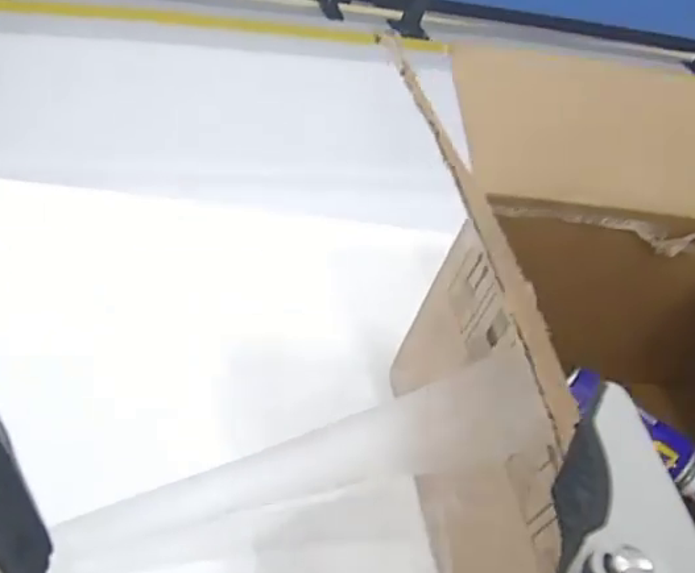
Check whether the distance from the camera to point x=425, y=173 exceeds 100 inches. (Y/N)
N

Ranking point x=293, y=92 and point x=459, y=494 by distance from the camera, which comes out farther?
point x=293, y=92

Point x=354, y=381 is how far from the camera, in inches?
17.9 inches

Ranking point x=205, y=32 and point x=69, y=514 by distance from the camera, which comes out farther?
point x=205, y=32

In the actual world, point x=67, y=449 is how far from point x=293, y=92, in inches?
68.9 inches

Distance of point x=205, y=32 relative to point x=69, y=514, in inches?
80.2 inches

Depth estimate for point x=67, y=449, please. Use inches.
13.9 inches

